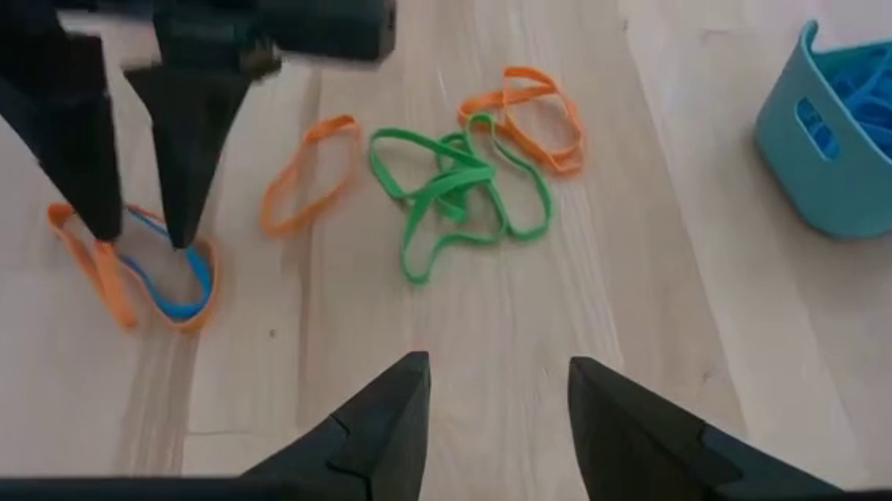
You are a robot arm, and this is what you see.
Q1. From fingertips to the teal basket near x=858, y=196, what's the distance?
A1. about 21.3 centimeters

